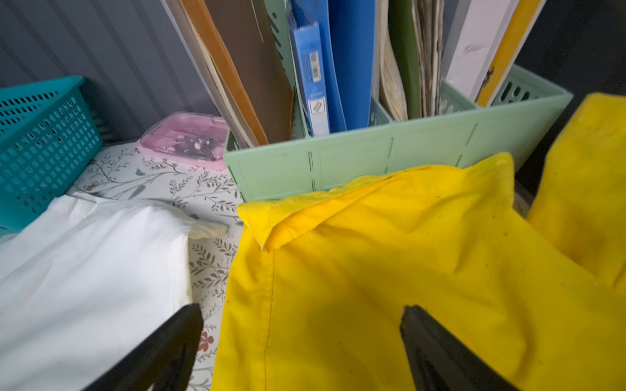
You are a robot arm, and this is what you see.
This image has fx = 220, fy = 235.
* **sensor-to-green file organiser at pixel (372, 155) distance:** 22.1 cm
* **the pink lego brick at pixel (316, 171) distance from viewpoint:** can't see any pink lego brick
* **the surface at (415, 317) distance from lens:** 8.7 cm
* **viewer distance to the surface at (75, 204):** 31.5 cm
